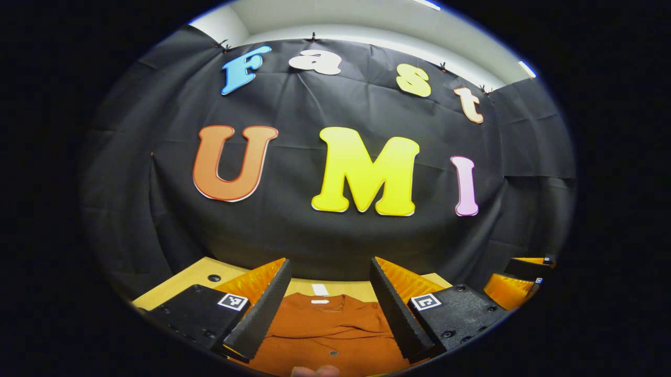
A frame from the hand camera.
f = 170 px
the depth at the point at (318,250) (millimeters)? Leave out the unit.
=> 517
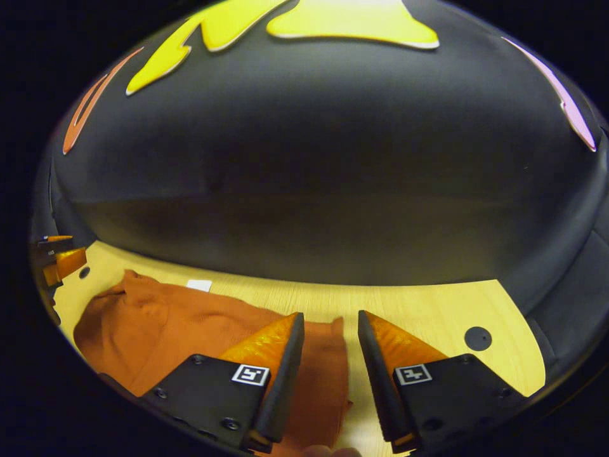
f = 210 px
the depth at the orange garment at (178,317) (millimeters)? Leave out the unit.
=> 236
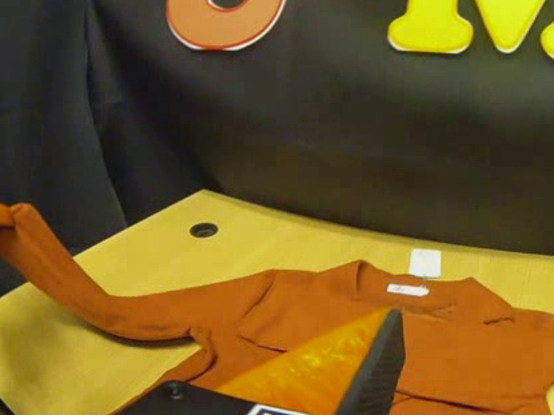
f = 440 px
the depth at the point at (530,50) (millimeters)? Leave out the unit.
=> 415
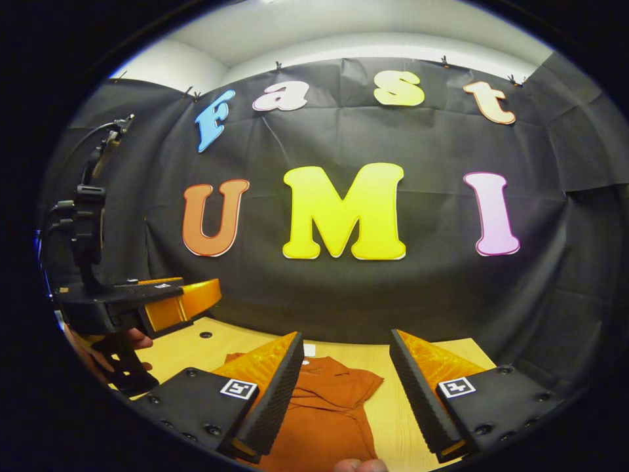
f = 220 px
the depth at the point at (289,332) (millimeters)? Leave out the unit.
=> 674
